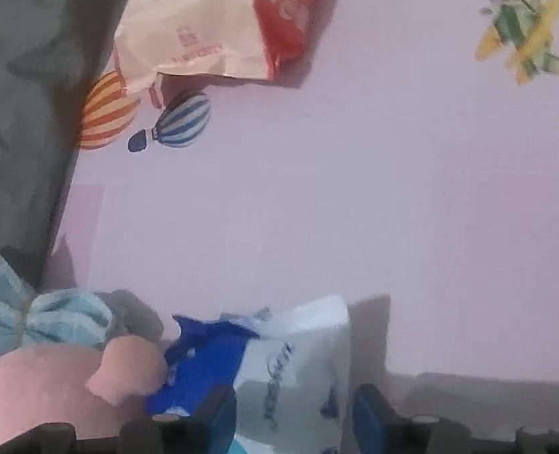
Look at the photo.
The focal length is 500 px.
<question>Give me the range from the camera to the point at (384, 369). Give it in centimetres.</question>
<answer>19.3cm</answer>
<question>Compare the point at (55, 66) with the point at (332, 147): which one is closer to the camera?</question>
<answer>the point at (332, 147)</answer>
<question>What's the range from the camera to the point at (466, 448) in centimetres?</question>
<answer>7.5cm</answer>
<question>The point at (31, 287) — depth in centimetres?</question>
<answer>27.7cm</answer>
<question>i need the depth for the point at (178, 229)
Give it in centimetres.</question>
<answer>27.3cm</answer>
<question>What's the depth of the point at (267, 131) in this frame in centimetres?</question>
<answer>26.3cm</answer>
